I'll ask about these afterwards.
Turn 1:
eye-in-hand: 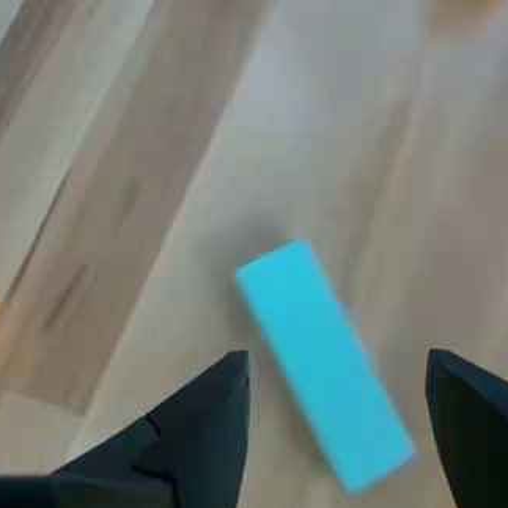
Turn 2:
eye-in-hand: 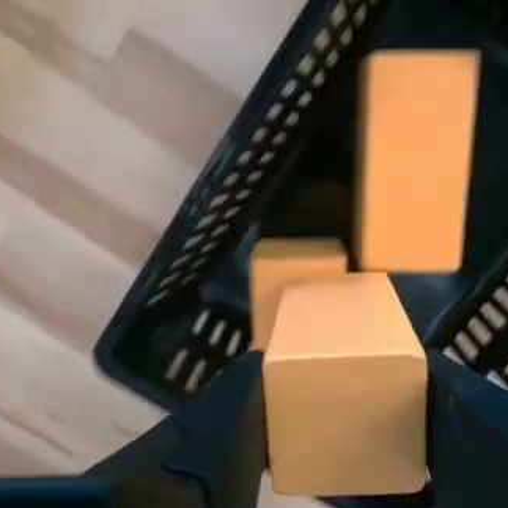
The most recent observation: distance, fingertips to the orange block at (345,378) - 1.8 centimeters
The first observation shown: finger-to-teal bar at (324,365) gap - 7.5 centimeters
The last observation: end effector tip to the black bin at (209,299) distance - 9.1 centimeters
